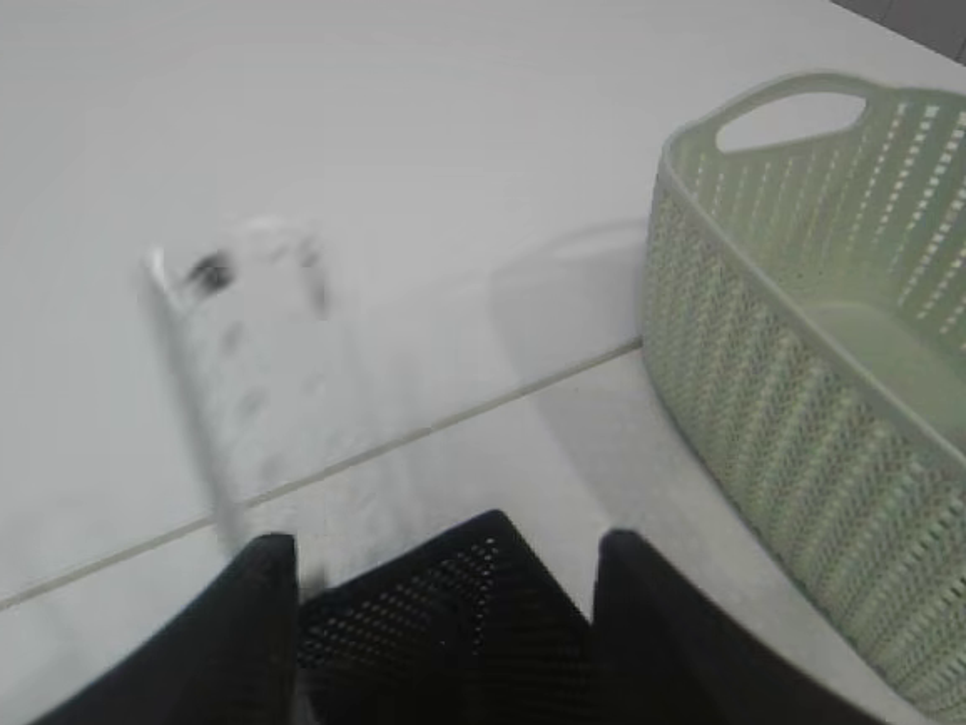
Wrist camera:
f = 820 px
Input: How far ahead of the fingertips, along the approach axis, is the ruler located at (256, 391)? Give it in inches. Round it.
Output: 7 in.
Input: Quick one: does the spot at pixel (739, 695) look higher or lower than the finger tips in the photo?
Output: Lower.
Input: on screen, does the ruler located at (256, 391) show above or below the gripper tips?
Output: Above.
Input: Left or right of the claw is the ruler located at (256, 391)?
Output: Left.
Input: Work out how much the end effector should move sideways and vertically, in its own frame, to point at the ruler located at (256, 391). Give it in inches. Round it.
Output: Left 3 in, then down 2 in.
